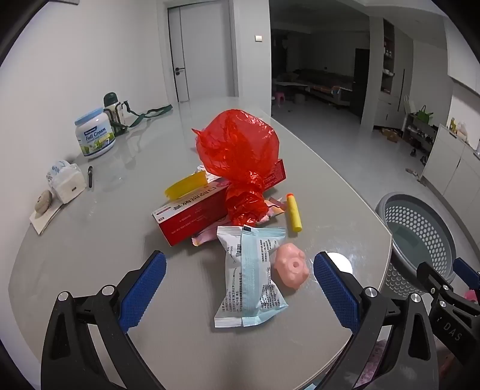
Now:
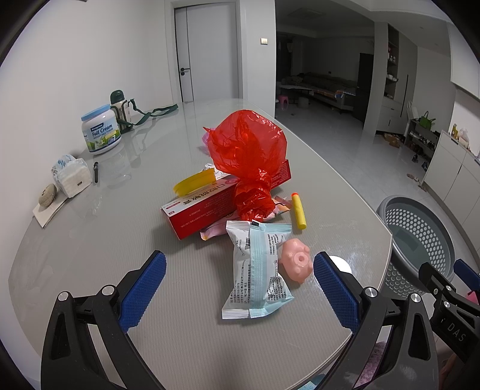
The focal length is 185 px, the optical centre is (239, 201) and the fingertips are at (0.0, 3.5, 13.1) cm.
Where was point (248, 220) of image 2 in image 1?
[239, 225]
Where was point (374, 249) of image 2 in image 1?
[373, 250]
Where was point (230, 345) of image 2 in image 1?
[225, 352]
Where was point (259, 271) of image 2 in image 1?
[251, 279]
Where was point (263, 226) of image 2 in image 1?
[256, 231]
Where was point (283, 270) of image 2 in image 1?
[278, 276]
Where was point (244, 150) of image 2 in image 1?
[233, 151]
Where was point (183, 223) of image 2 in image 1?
[174, 230]
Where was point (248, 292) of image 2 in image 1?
[240, 300]
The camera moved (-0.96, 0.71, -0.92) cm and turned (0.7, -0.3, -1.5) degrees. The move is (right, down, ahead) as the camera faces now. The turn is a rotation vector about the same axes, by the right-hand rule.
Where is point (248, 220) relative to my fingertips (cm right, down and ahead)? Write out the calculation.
Match in image 1: (239, 225)
Lens distortion: small
Without the rotation = (239, 225) rotated by (-0.7, 0.3, 1.5) degrees = (239, 227)
Shift in x = 239 - 248 = -9 px, too small to triangulate
Estimated depth ~ 21.9 cm
Right of the camera = (x - centre x) * depth / focal length = (248 - 239) * 21.9 / 185 = 1.1 cm
Down from the camera = (y - centre y) * depth / focal length = (220 - 201) * 21.9 / 185 = 2.2 cm
From the fingertips = (right, down, depth) - fingertips = (1.1, 2.2, 21.9) - (0.0, 3.5, 13.1) = (1.1, -1.3, 8.8) cm
Would closing now pinch that exact spot? no
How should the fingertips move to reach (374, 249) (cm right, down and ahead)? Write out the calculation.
Match in image 1: (373, 250)
Lens distortion: too large to triangulate
Estimated depth ~ 21.7 cm
Right of the camera ~ 20.2 cm
Down from the camera ~ 7.2 cm
From the fingertips = (right, down, depth) - fingertips = (20.2, 7.2, 21.7) - (0.0, 3.5, 13.1) = (20.2, 3.7, 8.6) cm
Would closing now pinch that exact spot? no
